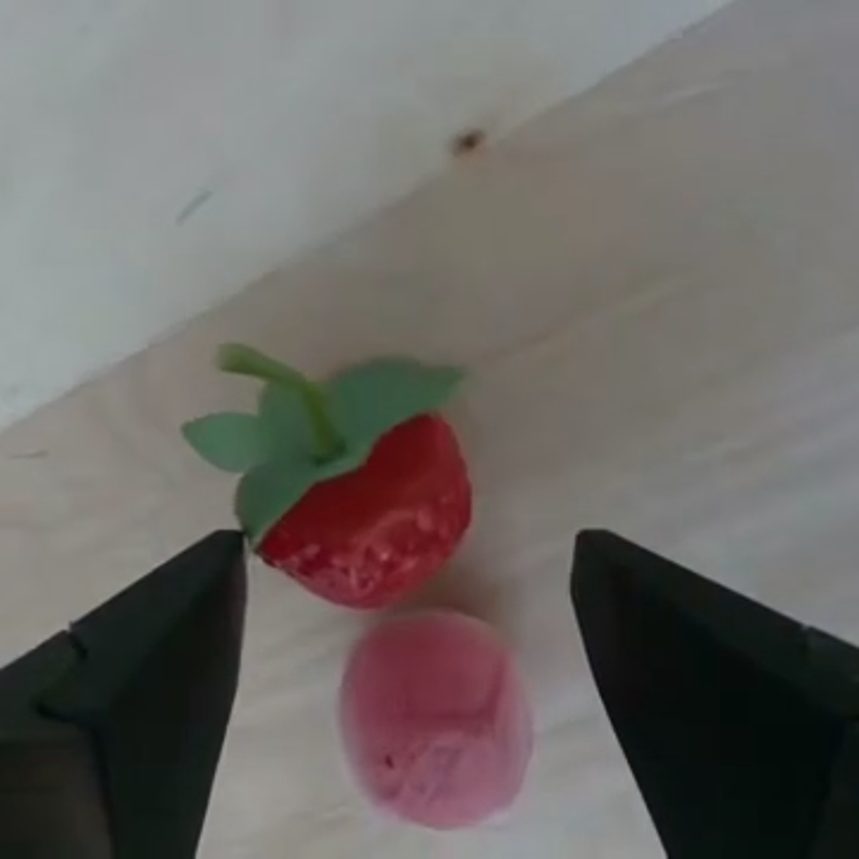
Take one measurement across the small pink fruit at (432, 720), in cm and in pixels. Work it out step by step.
True size ≈ 2.8 cm
Opposite edges: (344, 743), (523, 698)
Size in the image = sqrt((523 - 344)^2 + (743 - 698)^2) = 185 px
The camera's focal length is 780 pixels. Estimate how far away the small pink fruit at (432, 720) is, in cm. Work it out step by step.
Distance from the camera = focal length * true size / size in the image = 780 * 2.8 / 185 = 11.8 cm
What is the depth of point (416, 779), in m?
0.112
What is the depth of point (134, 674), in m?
0.065
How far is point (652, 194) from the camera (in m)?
0.105
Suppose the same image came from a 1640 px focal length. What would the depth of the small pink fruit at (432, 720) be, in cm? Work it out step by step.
Distance from the camera = focal length * true size / size in the image = 1640 * 2.8 / 185 = 24.8 cm
